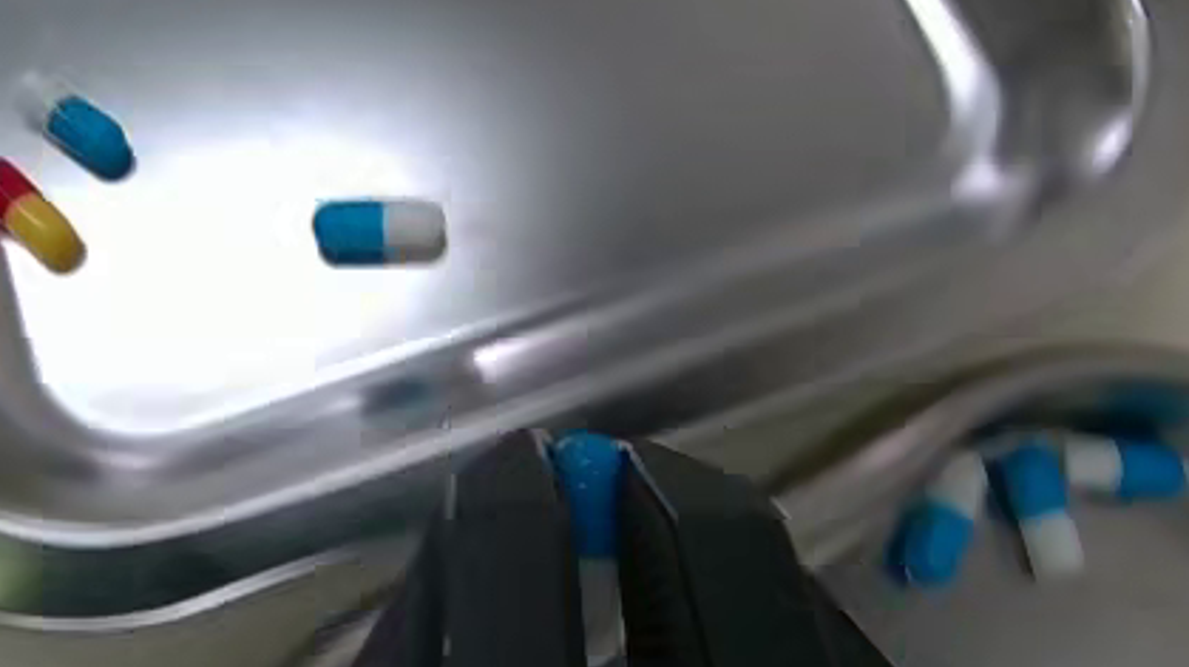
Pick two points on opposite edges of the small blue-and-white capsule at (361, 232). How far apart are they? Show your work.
True size ≈ 2.0 cm
Endpoints: (316, 232), (444, 232)
Size in the image = 444 − 316 = 128 px
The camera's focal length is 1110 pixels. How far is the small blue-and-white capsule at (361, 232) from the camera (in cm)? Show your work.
Depth = focal length × true size ÷ size in the image = 1110 × 2.0 ÷ 128 = 17.3 cm
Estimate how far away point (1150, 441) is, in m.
0.161
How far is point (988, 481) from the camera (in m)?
0.160
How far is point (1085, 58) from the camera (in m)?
0.179
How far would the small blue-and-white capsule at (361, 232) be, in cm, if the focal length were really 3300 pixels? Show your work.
Depth = focal length × true size ÷ size in the image = 3300 × 2.0 ÷ 128 = 51.6 cm
